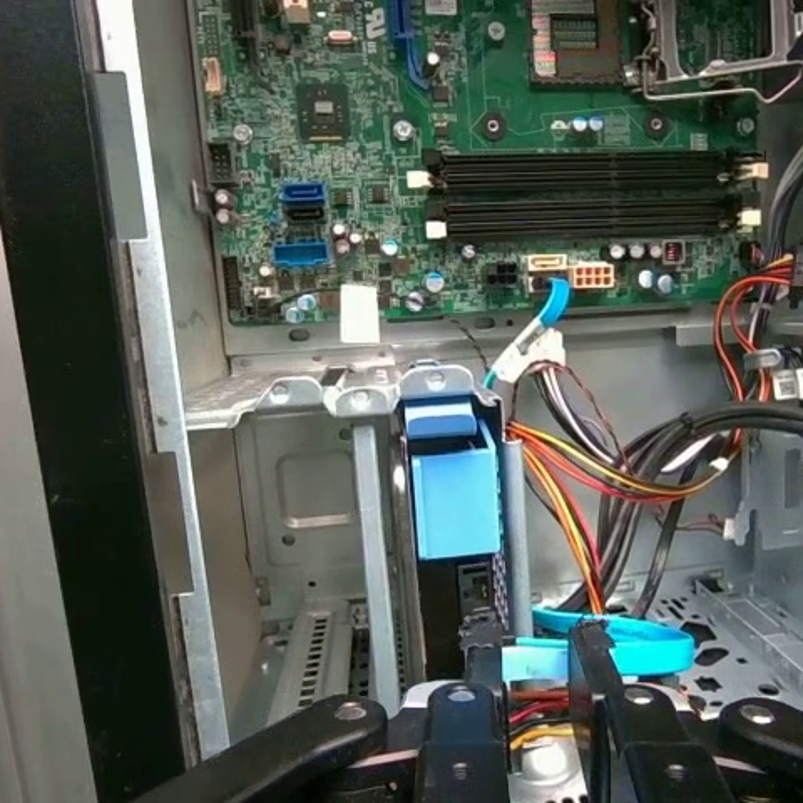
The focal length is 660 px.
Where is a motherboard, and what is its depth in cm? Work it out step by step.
Position in the image: (449, 154)
Edge pixels: (207, 162), (752, 153)
Apparent span = sqrt((752 - 207)**2 + (162 - 153)**2) = 545 px
Physical span ~ 23.8 cm
Distance from the camera = focal length * physical span / apparent span = 660 * 23.8 / 545 = 28.8 cm
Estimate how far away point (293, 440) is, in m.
0.31
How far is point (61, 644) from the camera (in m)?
0.31
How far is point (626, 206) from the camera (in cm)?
30.0
